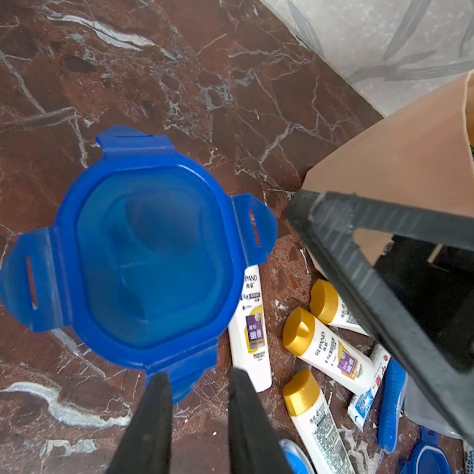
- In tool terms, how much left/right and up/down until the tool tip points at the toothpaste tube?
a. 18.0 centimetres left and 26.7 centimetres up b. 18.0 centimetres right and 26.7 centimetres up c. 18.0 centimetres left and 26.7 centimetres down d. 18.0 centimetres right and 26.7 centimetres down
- d
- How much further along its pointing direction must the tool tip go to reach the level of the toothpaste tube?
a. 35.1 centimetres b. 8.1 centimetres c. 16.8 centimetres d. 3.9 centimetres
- c
